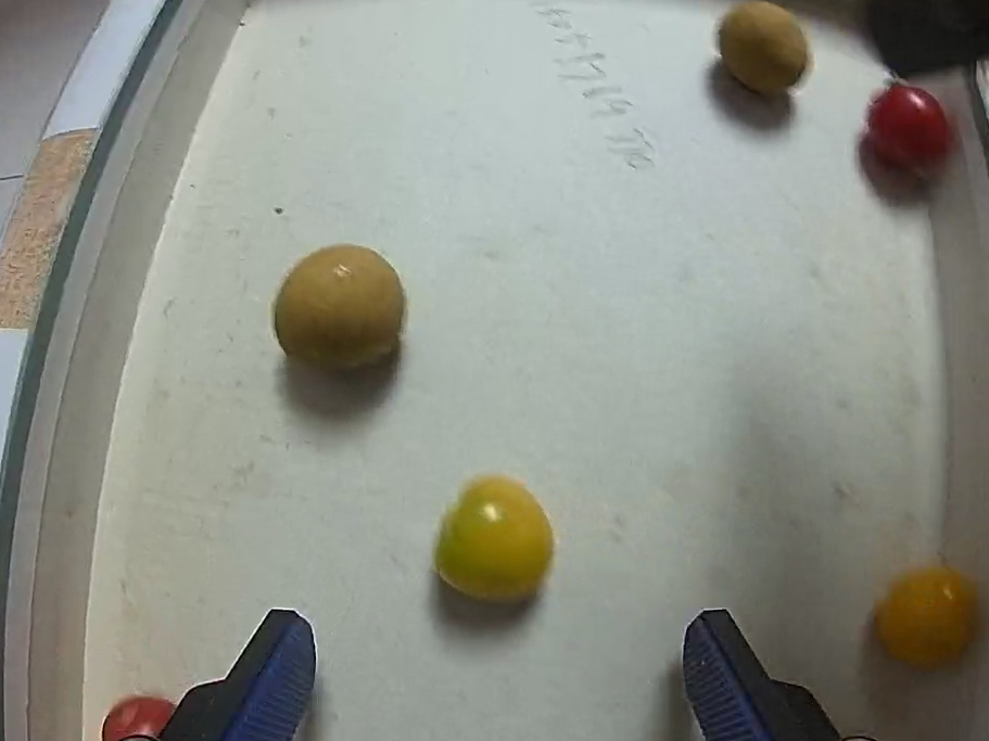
Input: The yellow tomato at (494, 539): how wide?
Output: Roughly 21 millimetres.
Input: Along the viewing direction, how far away is the yellow tomato at (494, 539)?
Output: Roughly 118 millimetres.
